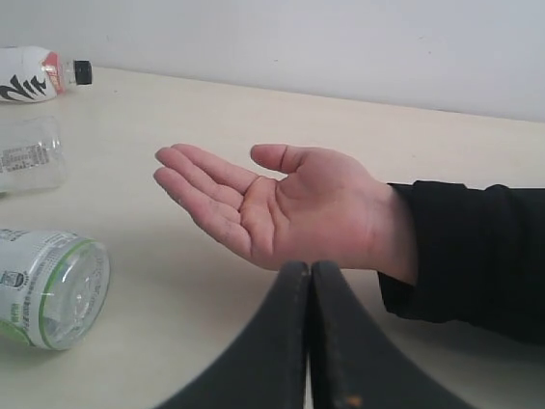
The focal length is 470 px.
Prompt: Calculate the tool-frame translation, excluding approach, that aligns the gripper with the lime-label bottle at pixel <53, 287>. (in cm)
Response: left: 14.2 centimetres, then down: 8.5 centimetres

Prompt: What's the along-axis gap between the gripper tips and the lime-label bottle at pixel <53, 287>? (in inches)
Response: 5.0 inches

